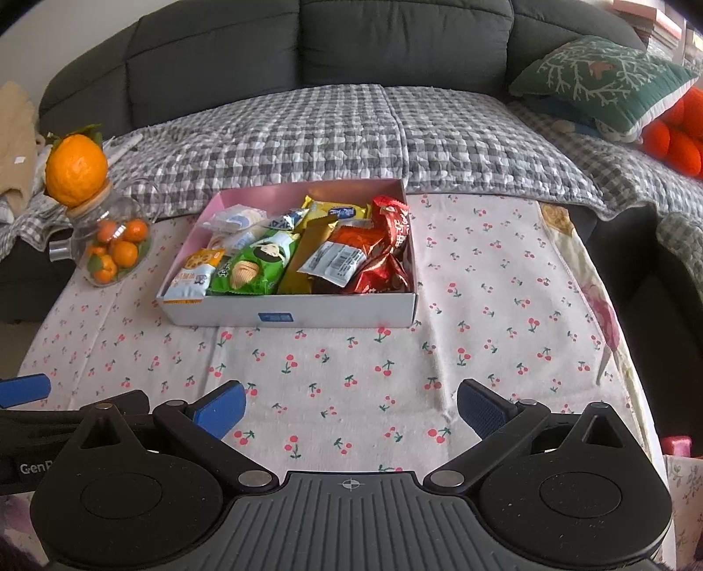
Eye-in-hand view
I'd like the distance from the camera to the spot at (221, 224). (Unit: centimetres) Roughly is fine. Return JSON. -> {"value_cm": 33}
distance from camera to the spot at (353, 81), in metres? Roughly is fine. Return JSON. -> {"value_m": 0.69}
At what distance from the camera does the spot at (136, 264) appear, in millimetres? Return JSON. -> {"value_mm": 393}
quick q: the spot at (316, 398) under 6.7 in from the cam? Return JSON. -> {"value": false}
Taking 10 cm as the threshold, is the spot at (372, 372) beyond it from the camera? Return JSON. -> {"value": true}
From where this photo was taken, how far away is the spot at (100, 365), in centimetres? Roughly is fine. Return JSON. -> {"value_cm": 29}
